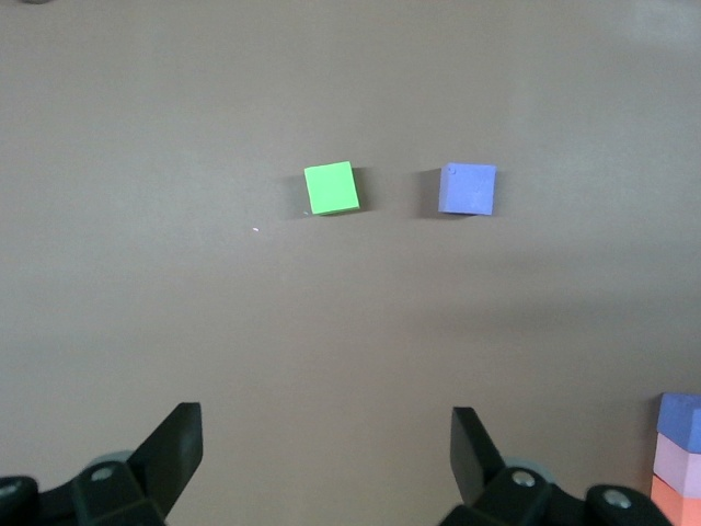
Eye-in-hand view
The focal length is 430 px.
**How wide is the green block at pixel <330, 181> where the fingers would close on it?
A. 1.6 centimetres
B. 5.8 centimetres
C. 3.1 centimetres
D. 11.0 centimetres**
B

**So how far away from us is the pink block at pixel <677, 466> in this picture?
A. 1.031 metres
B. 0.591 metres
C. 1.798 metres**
B

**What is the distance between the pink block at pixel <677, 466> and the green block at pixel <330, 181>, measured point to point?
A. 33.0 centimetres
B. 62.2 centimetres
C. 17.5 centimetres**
B

